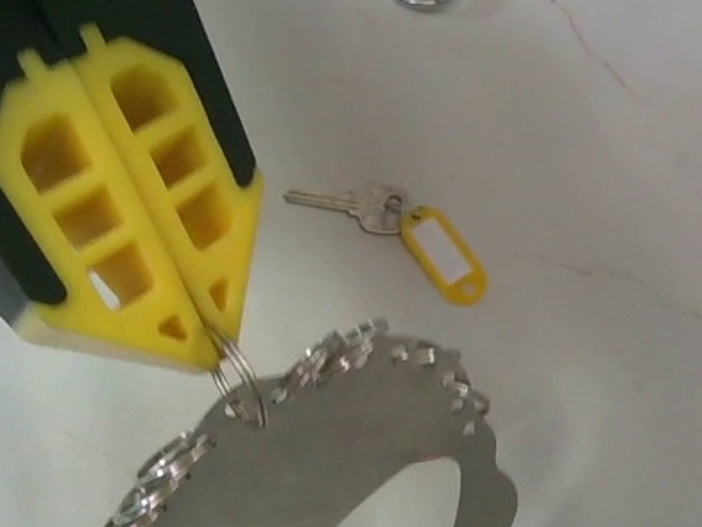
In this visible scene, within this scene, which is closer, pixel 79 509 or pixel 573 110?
pixel 79 509

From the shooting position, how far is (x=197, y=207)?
5.56 inches

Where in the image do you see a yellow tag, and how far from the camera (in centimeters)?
[419, 237], 30.4 centimeters

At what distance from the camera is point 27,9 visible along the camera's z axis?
0.382 feet

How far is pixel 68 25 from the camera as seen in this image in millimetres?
118

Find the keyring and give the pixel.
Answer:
[332,465]

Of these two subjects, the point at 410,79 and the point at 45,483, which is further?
the point at 410,79

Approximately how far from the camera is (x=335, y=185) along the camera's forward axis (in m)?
0.31

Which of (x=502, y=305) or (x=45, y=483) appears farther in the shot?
(x=502, y=305)

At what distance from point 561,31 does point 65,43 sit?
1.009 feet

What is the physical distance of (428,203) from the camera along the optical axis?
1.033ft

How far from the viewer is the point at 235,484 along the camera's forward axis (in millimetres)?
149

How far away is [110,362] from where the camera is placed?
0.27 metres

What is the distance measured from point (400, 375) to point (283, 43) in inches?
9.22

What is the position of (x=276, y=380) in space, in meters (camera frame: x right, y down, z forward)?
(-0.015, 0.024, 0.144)

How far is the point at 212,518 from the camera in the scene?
0.15 metres

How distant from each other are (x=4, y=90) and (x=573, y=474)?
236mm

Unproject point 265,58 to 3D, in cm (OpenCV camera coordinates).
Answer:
(-4.0, -9.6, 34.1)

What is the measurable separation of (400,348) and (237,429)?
39mm
